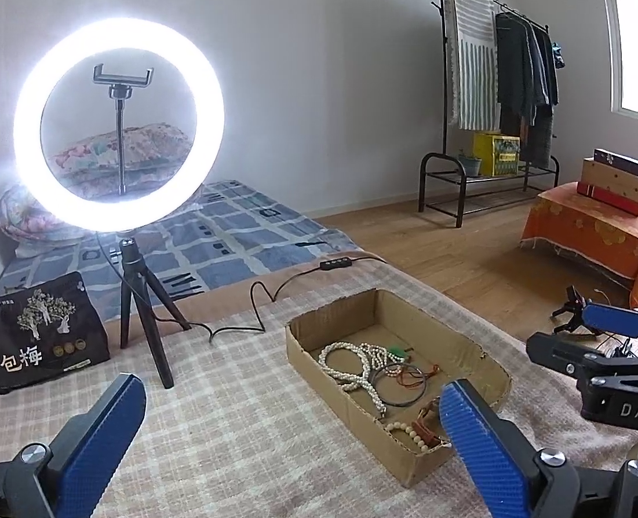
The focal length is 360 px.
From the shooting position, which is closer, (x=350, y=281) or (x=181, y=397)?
(x=181, y=397)

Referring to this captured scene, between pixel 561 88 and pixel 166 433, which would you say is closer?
pixel 166 433

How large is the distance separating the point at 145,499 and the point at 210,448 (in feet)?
0.32

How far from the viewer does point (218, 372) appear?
457 millimetres

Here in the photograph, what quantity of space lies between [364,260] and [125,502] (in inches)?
25.01

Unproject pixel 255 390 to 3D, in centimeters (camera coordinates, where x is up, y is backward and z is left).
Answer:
(-16.8, -42.9, 8.0)

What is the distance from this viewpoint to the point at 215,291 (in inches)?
25.87

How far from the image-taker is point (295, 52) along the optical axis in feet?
5.24

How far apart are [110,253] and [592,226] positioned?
6.145 ft

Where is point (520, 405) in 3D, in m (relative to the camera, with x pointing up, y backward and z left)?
(-0.182, -0.379, -0.263)

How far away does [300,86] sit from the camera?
5.536ft

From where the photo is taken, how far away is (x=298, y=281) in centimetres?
68.5

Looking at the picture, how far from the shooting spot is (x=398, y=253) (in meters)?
1.60

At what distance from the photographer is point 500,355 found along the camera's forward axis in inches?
18.19

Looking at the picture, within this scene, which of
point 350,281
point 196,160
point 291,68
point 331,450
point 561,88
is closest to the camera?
point 331,450

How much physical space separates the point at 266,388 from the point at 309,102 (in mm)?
1643

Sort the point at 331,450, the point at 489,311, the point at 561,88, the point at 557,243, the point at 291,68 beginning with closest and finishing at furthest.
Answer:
the point at 331,450 < the point at 489,311 < the point at 557,243 < the point at 291,68 < the point at 561,88

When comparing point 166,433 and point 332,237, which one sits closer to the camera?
point 166,433

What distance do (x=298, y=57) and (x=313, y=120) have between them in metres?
0.35

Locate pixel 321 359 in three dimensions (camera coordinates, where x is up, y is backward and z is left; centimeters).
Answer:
(-13.3, -46.3, -0.4)

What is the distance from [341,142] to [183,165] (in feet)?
5.43

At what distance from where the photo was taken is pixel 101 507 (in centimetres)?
24.7

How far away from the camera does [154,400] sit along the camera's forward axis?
40.2cm
